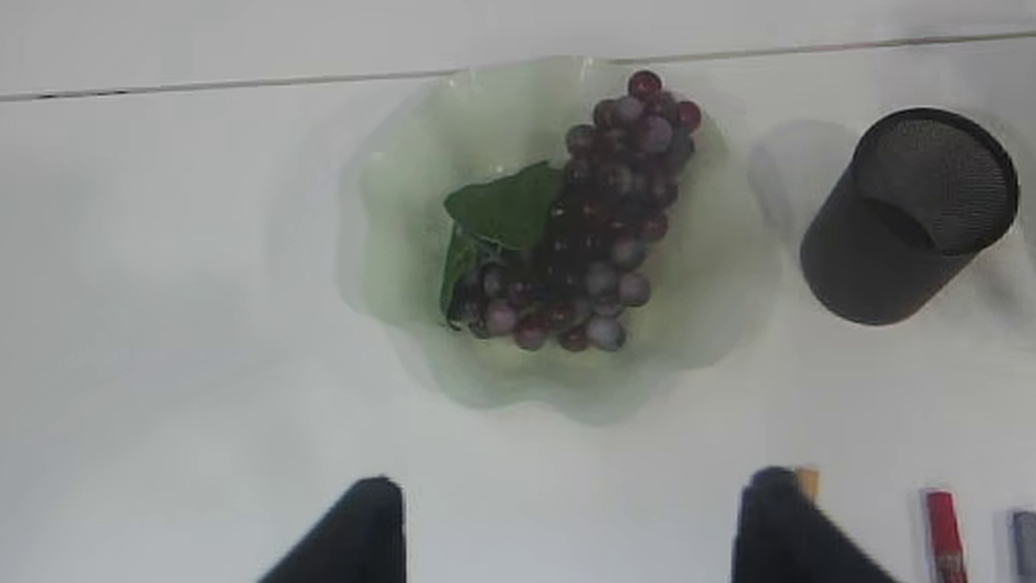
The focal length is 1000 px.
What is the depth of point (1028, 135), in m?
0.635
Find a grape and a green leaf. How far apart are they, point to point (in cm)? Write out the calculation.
Grape: pixel (606, 334), depth ≈ 53.6 cm
Green leaf: pixel (502, 212), depth ≈ 53.4 cm
Offset in the image plane ≈ 8.6 cm
Depth offset = 53.6 − 53.4 = 0.2 cm
Distance = √(offset in the image plane² + depth offset²) = √(8.6² + 0.2²) = 8.6 cm
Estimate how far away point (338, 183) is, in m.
0.602
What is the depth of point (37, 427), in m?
0.538
